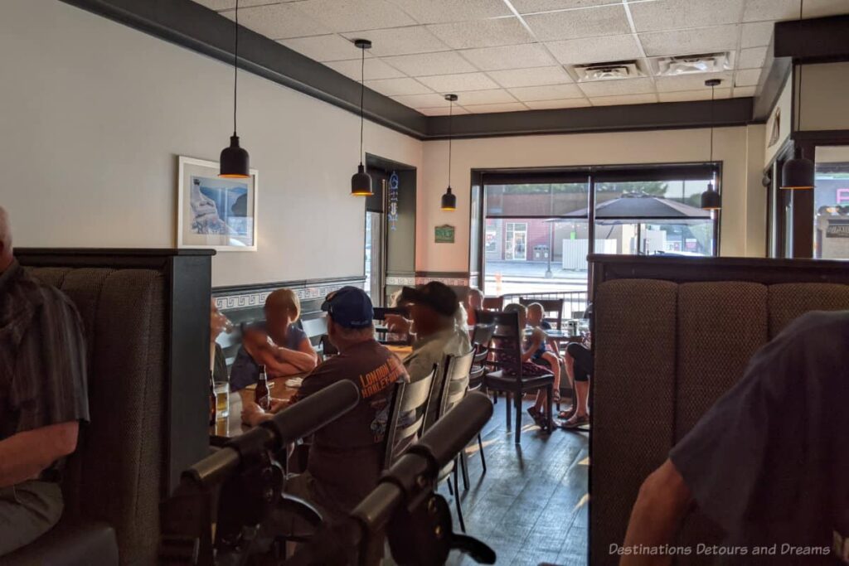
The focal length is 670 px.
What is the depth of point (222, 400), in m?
2.701
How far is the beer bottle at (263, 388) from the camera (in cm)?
299.4
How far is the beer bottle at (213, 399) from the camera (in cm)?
262.2
